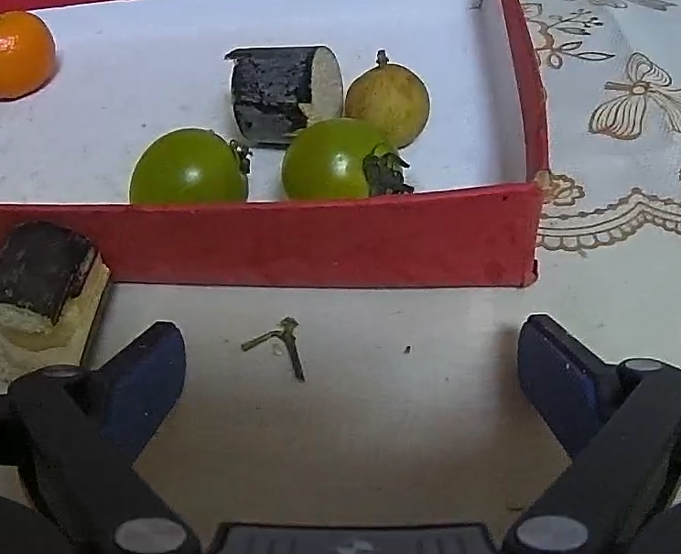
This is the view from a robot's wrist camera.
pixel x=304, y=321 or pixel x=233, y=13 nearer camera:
pixel x=304, y=321
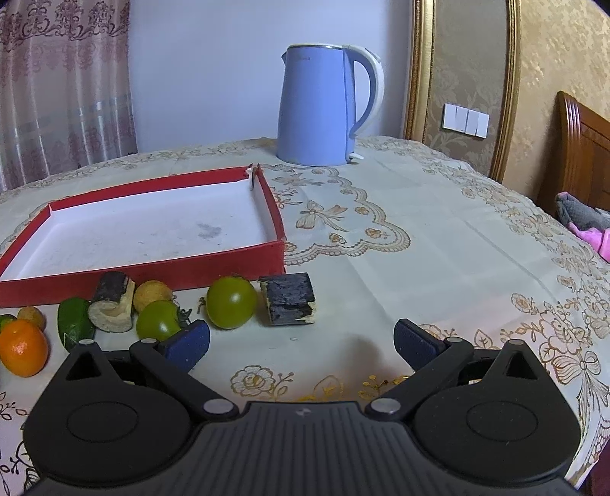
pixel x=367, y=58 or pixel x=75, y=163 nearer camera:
pixel x=367, y=58
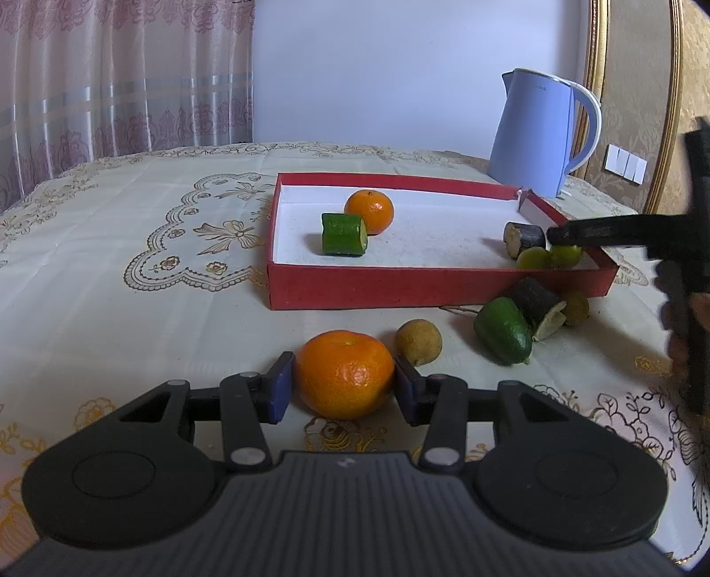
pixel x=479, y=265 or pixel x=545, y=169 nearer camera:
pixel x=479, y=265
